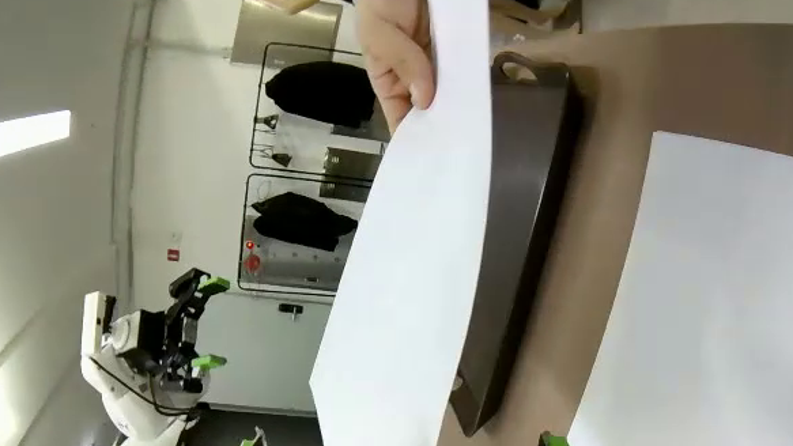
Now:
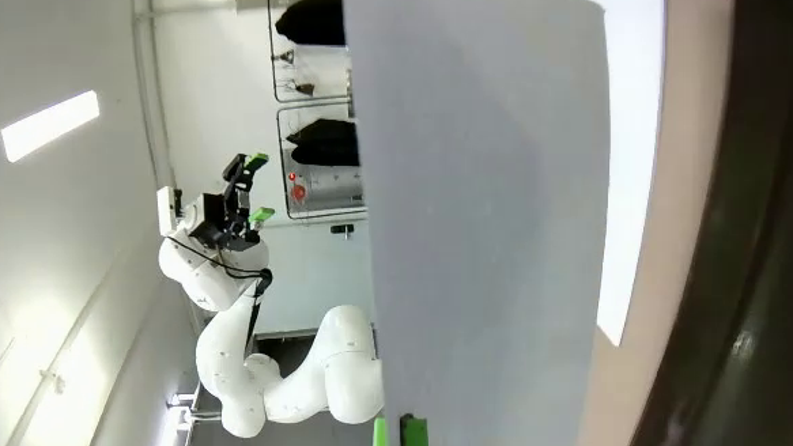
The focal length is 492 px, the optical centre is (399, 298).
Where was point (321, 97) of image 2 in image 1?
[296, 170]
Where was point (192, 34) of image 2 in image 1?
[181, 75]
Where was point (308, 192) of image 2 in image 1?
[262, 264]
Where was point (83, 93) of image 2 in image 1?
[59, 110]
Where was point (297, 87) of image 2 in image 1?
[273, 155]
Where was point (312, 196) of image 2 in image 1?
[266, 269]
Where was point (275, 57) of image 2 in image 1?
[258, 119]
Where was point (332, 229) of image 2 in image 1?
[280, 306]
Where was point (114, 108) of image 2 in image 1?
[86, 132]
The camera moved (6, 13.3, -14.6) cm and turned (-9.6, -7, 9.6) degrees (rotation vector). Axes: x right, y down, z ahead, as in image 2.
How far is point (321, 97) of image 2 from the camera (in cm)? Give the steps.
Match in image 1: (296, 170)
Lens distortion: too large to triangulate
Estimated depth ≈ 403.0 cm
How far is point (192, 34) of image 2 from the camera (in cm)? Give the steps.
Match in image 1: (181, 75)
Lens distortion: too large to triangulate
Estimated depth ≈ 358.0 cm
